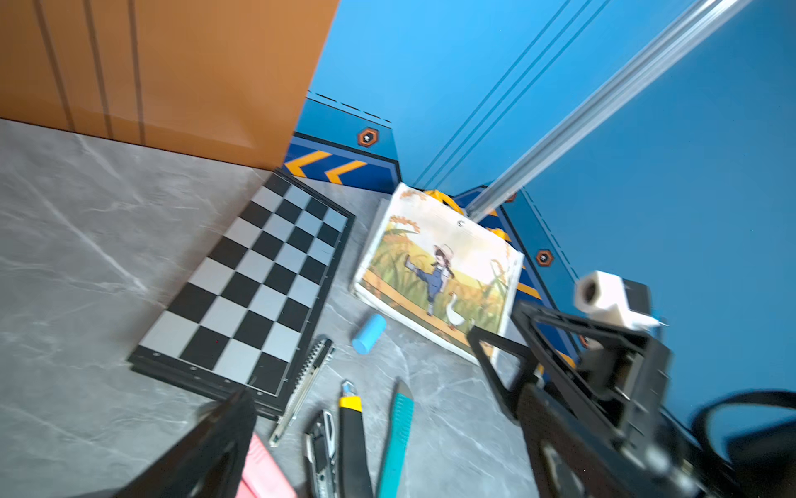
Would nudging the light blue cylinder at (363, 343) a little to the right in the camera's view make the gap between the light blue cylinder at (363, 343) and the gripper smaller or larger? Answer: smaller
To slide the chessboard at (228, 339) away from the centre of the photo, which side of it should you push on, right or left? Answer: right
